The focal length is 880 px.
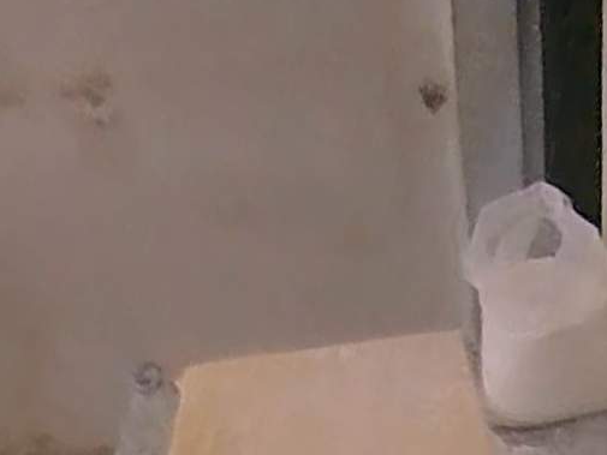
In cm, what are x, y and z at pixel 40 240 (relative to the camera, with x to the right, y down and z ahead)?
(-48.7, 2.4, 165.8)

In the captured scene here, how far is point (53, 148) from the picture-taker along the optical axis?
149.7 centimetres

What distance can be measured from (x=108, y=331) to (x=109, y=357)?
5.4 cm

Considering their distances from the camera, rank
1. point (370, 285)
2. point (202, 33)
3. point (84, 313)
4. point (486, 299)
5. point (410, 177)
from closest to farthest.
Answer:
point (486, 299)
point (202, 33)
point (410, 177)
point (370, 285)
point (84, 313)

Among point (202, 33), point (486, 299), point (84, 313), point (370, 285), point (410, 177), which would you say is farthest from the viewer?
point (84, 313)

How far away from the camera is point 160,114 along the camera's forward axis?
4.614 feet

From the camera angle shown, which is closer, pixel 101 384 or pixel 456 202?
pixel 456 202

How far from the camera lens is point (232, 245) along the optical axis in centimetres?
160.6

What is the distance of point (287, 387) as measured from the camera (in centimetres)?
68.5

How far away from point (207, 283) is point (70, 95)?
1.493 feet

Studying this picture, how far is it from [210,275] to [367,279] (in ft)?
1.002

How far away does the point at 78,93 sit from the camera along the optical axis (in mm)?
1407

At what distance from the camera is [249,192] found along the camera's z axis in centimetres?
149.2

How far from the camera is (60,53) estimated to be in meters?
1.371

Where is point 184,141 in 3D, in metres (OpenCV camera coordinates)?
(-0.192, -0.140, 1.434)

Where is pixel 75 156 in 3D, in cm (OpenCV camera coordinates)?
(-38.3, -11.9, 149.9)

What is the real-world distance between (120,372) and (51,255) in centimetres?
29.3

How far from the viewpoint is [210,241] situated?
161.5cm

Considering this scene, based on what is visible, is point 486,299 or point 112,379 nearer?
point 486,299

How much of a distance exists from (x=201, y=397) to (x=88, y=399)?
4.086ft

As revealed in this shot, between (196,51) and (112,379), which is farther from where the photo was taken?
(112,379)

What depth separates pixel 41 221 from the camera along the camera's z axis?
1.616m

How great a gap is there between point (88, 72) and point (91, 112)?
0.070m
